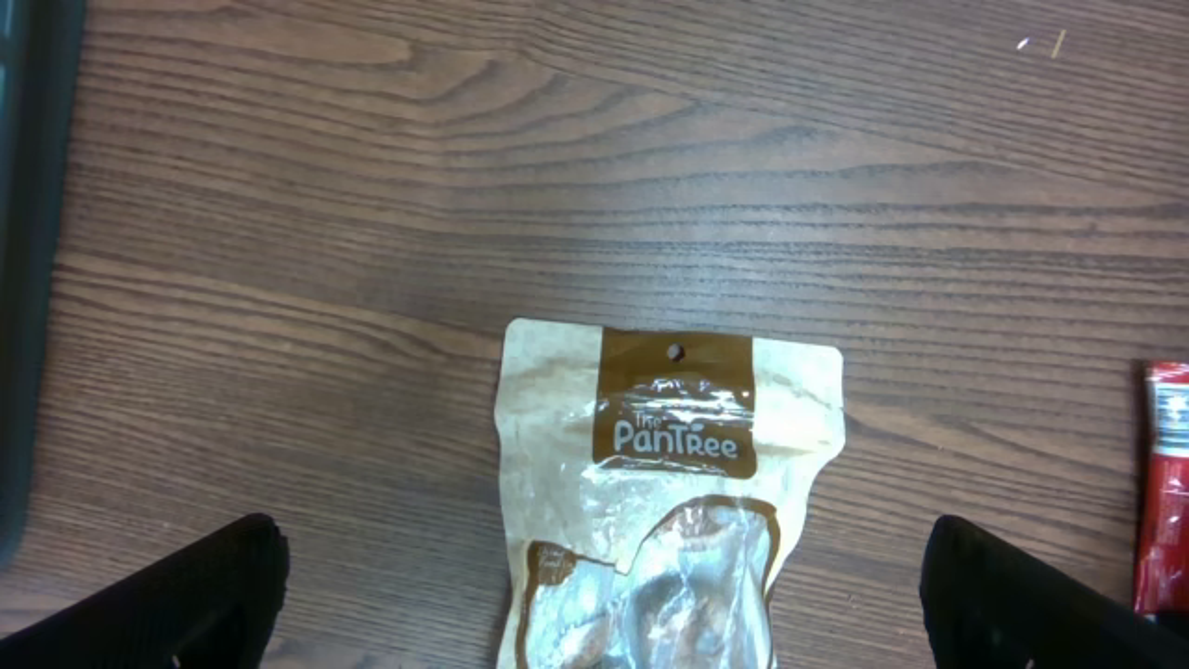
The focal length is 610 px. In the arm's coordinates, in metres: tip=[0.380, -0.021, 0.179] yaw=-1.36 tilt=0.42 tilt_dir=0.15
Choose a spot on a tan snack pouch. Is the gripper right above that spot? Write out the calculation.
Tan snack pouch: at (671, 428)
Spot straight below the gripper: (584, 402)
Gap right in the picture ≈ 0.038 m
Gap up in the picture ≈ -0.011 m
Picture right, in the arm's axes = (cos(yaw), sin(yaw)) = (cos(-1.36), sin(-1.36)) = (0.209, -0.978)
Picture up, in the arm's axes = (-sin(yaw), cos(yaw)) = (0.978, 0.209)
Move = gap right × picture right + gap up × picture up = 0.038 × (0.209, -0.978) + (-0.011) × (0.978, 0.209) = (-0.003, -0.039) m
Target = tip + move = (0.380, -0.021) + (-0.003, -0.039) = (0.377, -0.060) m
Distance to move = √((-0.003)² + (-0.039)²) = 0.039 m
Lined up (within 0.02 m)? 0.039 ≥ 0.02, so no
